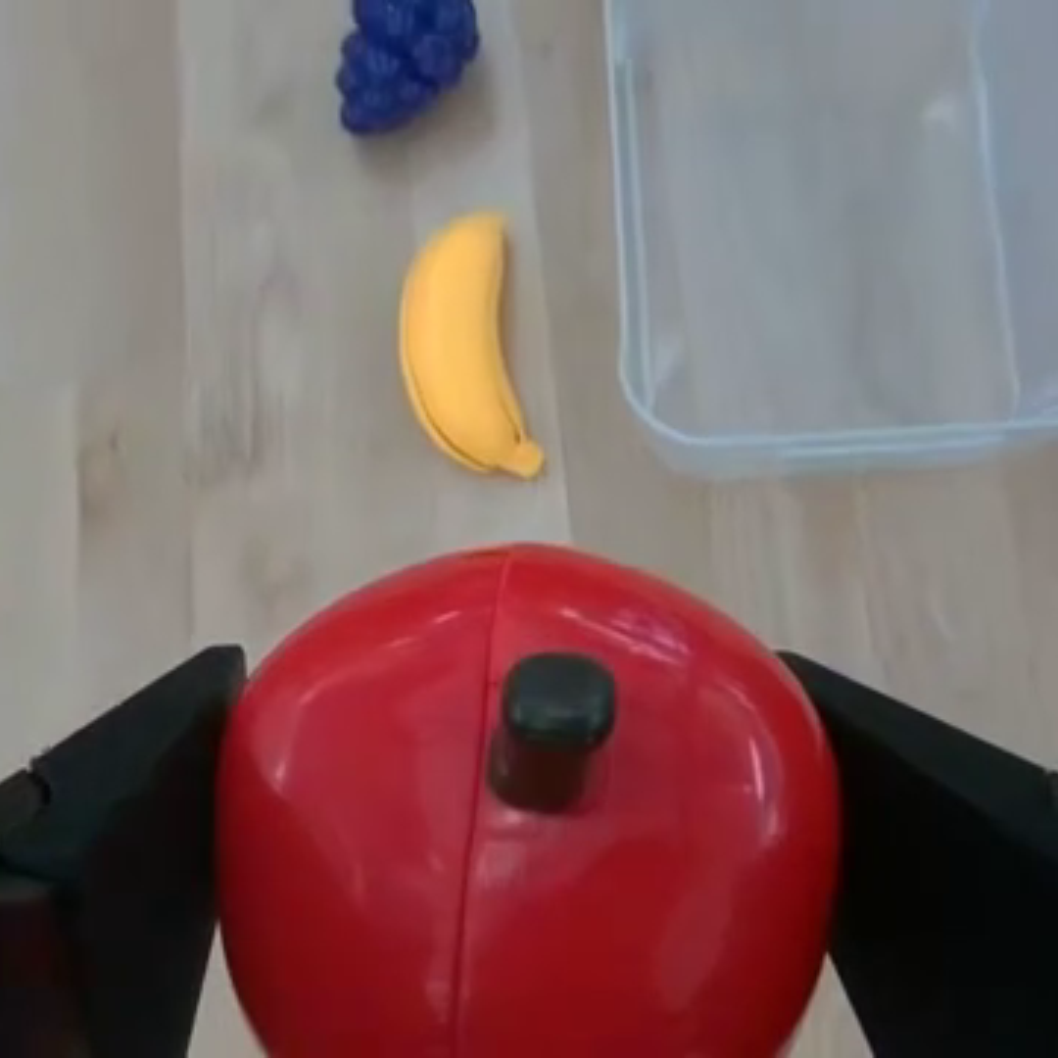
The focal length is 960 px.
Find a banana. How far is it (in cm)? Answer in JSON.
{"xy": [462, 395], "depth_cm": 30.8}
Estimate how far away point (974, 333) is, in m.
0.310
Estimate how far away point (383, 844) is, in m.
0.071
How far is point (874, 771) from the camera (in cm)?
8.2
